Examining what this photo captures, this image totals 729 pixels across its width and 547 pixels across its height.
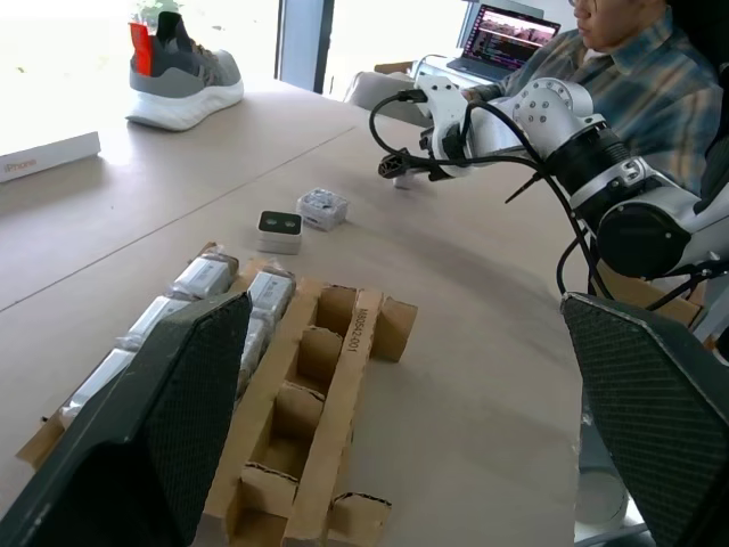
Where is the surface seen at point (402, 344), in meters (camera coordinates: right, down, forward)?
(0.023, 0.048, 0.314)

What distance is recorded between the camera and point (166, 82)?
524 mm

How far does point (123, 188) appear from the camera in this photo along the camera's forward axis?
43.5 cm

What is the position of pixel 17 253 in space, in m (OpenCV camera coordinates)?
(-0.263, -0.016, 0.332)

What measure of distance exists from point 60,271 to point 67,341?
0.244ft

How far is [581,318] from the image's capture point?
0.311 feet

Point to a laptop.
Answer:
(513, 27)

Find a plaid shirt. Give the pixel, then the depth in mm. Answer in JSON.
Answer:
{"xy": [638, 68], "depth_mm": 936}

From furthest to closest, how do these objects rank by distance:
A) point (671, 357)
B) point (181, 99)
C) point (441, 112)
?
point (181, 99)
point (441, 112)
point (671, 357)

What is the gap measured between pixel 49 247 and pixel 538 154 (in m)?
0.40

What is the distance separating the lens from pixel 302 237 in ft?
1.42

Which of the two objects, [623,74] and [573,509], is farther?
[623,74]

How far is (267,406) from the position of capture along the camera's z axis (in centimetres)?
23.1

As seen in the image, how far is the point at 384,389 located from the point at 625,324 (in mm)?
232

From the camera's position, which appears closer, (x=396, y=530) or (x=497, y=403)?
(x=396, y=530)

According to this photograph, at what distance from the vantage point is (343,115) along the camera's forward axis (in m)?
0.74

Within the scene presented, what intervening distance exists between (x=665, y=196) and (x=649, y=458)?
0.32m

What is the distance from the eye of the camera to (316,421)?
0.23m

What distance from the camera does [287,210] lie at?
1.526ft
